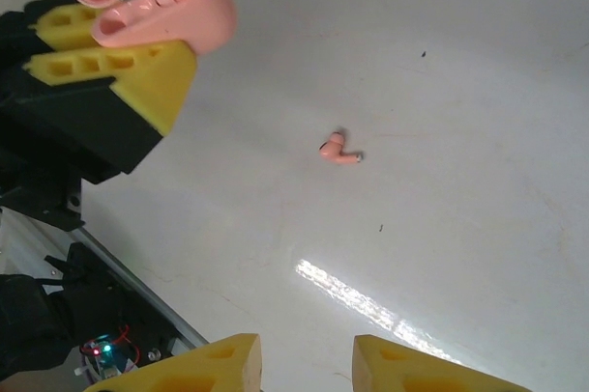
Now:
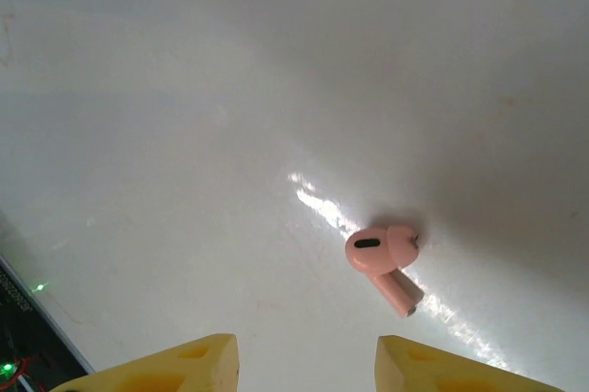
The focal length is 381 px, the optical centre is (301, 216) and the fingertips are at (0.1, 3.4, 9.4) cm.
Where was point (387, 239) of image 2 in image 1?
[334, 139]
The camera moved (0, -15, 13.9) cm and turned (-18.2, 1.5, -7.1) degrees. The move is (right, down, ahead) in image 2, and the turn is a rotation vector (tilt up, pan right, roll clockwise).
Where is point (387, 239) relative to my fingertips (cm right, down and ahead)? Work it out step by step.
Same point in image 1: (334, 139)
Lens distortion: small
Without the rotation = (334, 139) rotated by (18.2, -1.5, 7.1) degrees = (346, 5)
Shift in y = 5 - 239 = -234 px
Pixels from centre = 5 - 216 = -211 px
Depth = (focal length * move down - pixels from centre * move ahead) / shift = (381 * (-15) - (-211) * 13.9) / (-234) = (-5715 - (-2932.9)) / (-234) = -2782.1 / (-234) = 11.9 cm
Right of the camera = (x - centre x) * depth / focal length = (387 - 301) * 11.9 / 381 = 2.7 cm
Down from the camera = (y - centre y) * depth / focal length = (239 - 216) * 11.9 / 381 = 0.7 cm
Offset = (right, down, depth) - fingertips = (2.7, 0.7, 11.9) - (0.1, 3.4, 9.4) = (2.6, -2.7, 2.5) cm
Between the fingers? no
